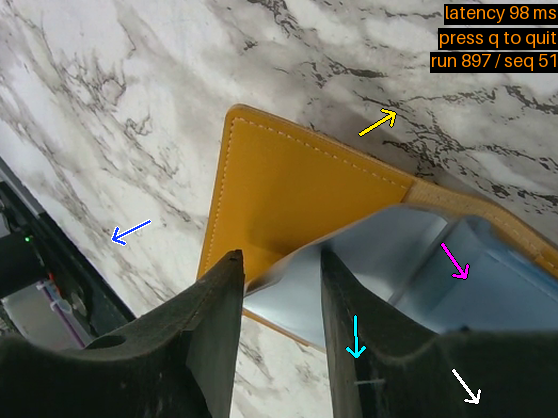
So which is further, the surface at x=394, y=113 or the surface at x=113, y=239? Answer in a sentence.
From the camera's viewpoint, the farther of the surface at x=394, y=113 and the surface at x=113, y=239 is the surface at x=113, y=239.
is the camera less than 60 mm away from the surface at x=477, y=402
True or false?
True
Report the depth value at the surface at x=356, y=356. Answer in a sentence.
From the viewpoint of this photo, the surface at x=356, y=356 is 61 mm away.
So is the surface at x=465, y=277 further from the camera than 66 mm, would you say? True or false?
True
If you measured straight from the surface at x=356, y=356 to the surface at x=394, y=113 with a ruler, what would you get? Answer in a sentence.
The 3D distance between the surface at x=356, y=356 and the surface at x=394, y=113 comes to 90 mm.
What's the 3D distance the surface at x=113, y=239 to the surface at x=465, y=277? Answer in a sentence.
A straight line from the surface at x=113, y=239 to the surface at x=465, y=277 would be 293 mm long.
